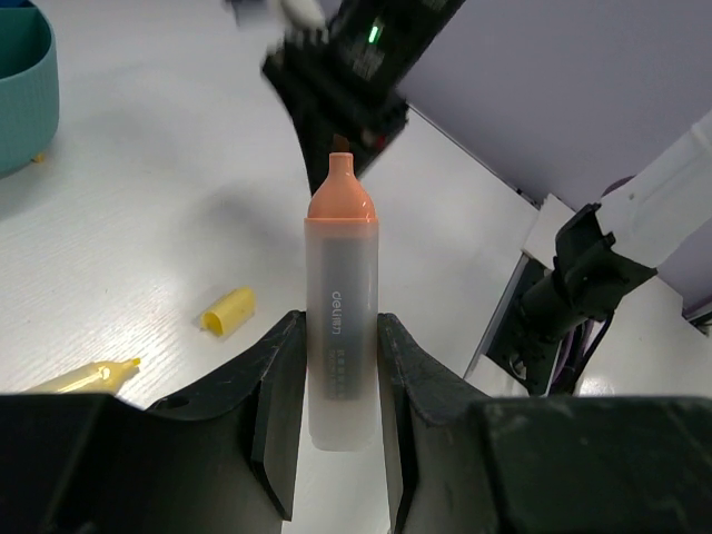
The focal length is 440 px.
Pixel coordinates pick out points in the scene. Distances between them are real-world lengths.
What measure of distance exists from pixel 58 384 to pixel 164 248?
5.22 inches

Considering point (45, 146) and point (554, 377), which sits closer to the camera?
point (45, 146)

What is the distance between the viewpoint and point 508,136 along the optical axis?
0.71 meters

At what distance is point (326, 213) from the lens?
13.8 cm

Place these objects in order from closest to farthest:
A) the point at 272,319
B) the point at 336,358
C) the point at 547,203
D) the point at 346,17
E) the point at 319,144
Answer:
the point at 336,358 < the point at 346,17 < the point at 319,144 < the point at 272,319 < the point at 547,203

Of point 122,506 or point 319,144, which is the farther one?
point 319,144

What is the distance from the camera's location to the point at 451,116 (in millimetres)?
737

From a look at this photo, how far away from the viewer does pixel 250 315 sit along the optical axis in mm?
356

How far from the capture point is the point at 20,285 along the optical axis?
0.30 metres

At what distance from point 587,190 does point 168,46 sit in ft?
2.08

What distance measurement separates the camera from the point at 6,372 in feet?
0.87

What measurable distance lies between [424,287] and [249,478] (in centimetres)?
40.9

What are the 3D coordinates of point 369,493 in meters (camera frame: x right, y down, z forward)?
(0.008, 0.161, 0.317)

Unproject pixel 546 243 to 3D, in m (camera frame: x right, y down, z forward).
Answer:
(0.268, -0.043, 0.618)

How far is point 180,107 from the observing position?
468 mm

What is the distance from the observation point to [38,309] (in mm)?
292

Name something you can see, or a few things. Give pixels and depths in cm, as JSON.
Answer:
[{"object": "translucent grey marker", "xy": [340, 300], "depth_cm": 14.0}]

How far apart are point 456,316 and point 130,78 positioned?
1.414 ft
